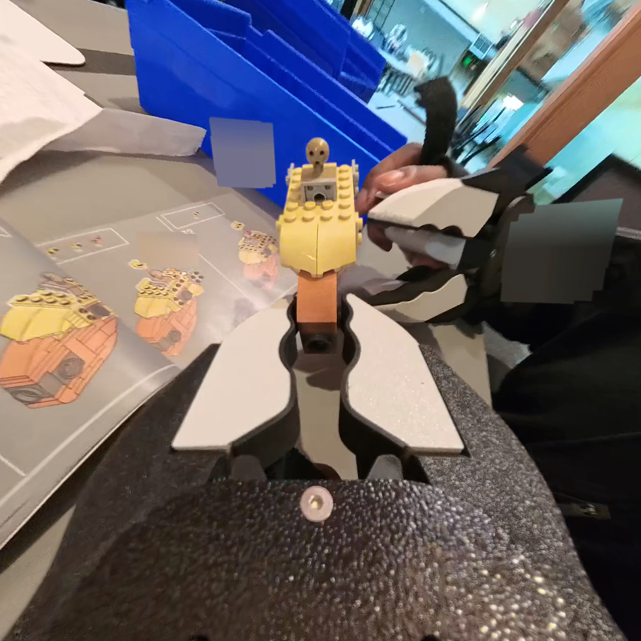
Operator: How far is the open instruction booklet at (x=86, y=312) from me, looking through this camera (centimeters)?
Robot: 12.3 cm
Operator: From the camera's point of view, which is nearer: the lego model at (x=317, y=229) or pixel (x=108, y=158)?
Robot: the lego model at (x=317, y=229)
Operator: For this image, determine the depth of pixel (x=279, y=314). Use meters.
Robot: 0.109 m
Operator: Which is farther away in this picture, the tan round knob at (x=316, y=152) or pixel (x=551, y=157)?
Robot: pixel (x=551, y=157)
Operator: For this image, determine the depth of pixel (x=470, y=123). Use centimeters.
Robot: 434.8 cm
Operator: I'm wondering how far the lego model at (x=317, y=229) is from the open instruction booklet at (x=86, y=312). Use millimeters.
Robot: 111 mm
